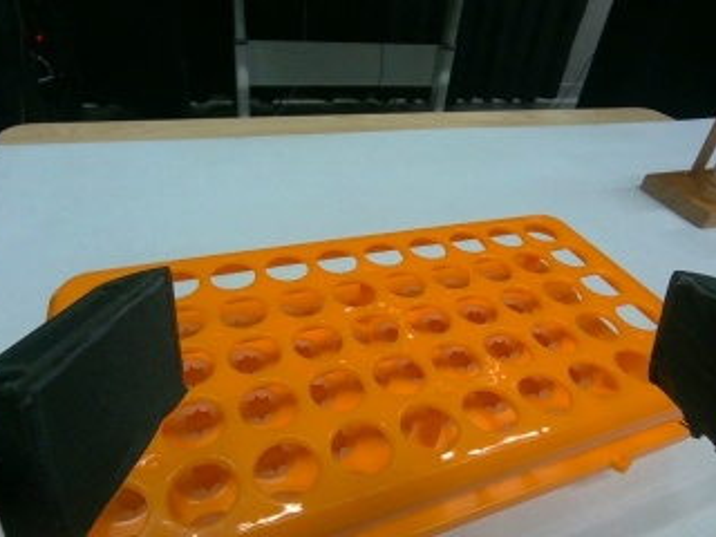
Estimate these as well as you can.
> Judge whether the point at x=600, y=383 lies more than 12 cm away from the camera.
yes
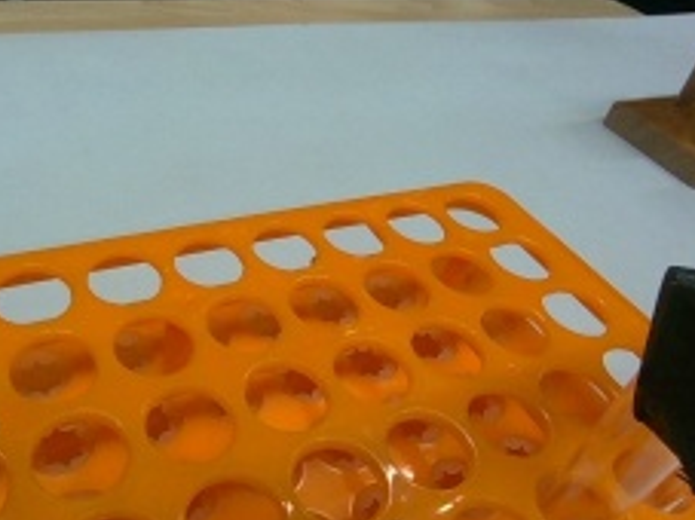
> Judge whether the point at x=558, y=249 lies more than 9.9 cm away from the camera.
yes
